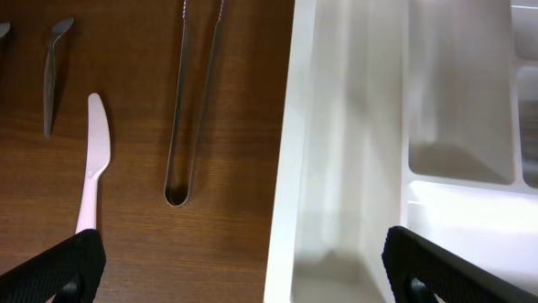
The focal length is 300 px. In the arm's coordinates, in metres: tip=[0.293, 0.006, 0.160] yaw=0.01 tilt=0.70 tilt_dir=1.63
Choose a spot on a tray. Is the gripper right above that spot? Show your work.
Tray: at (364, 111)
Going straight down, the gripper lands at: (252, 224)
Offset right in the picture ≈ 0.104 m
Offset up in the picture ≈ 0.104 m
Picture right, in the arm's axes = (cos(yaw), sin(yaw)) = (cos(0.01), sin(0.01)) = (1.000, 0.010)
Picture up, in the arm's axes = (-sin(yaw), cos(yaw)) = (-0.010, 1.000)
Move = offset right · picture right + offset up · picture up = 0.104 · (1.000, 0.010) + 0.104 · (-0.010, 1.000) = (0.103, 0.105) m
Target = tip + move = (0.293, 0.006) + (0.103, 0.105) = (0.396, 0.111) m
Length of the move = √(0.103² + 0.105²) = 0.147 m
Lined up (within 0.02 m)? 0.147 ≥ 0.02, so no
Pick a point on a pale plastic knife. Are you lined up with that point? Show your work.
Pale plastic knife: at (92, 165)
Going straight down, the gripper lands at: (252, 224)
Offset right in the picture ≈ -0.149 m
Offset up in the picture ≈ 0.050 m
Picture right, in the arm's axes = (cos(yaw), sin(yaw)) = (cos(0.01), sin(0.01)) = (1.000, 0.010)
Picture up, in the arm's axes = (-sin(yaw), cos(yaw)) = (-0.010, 1.000)
Move = offset right · picture right + offset up · picture up = -0.149 · (1.000, 0.010) + 0.050 · (-0.010, 1.000) = (-0.149, 0.049) m
Target = tip + move = (0.293, 0.006) + (-0.149, 0.049) = (0.144, 0.055) m
Length of the move = √((-0.149)² + 0.049²) = 0.157 m
Lined up (within 0.02 m)? 0.157 ≥ 0.02, so no
